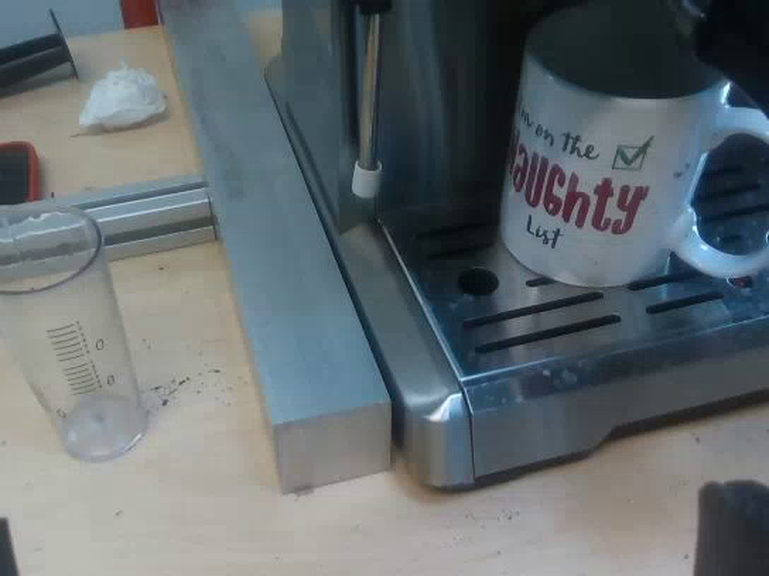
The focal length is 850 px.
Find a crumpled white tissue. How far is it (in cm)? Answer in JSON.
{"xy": [122, 100], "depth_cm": 56.0}
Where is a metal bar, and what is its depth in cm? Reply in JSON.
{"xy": [274, 270], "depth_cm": 40.6}
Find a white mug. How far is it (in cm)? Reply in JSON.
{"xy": [614, 177], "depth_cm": 33.3}
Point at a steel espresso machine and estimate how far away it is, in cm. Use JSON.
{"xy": [429, 127], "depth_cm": 38.7}
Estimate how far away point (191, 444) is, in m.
0.40
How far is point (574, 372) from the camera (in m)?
0.35
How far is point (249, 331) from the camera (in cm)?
38.3
